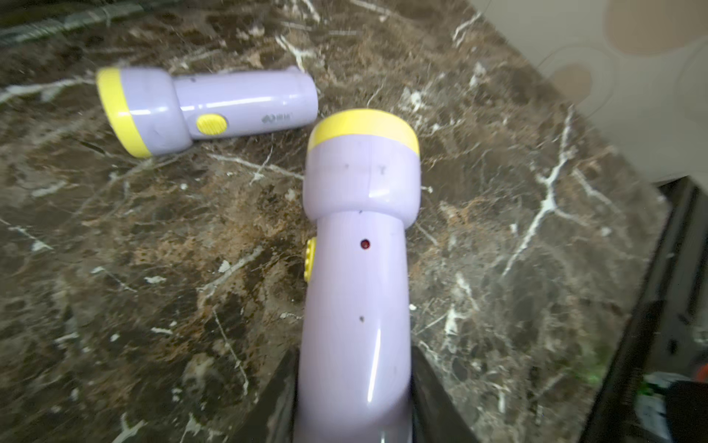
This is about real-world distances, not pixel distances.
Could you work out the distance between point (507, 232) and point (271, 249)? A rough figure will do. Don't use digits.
Twenty centimetres.

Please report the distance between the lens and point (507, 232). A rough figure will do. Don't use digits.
Twenty-two centimetres.

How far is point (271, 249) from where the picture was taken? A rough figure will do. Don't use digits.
Sixteen centimetres.

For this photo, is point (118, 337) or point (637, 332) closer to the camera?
Point (118, 337).

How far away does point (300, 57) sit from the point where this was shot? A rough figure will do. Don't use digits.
Twenty-three centimetres.

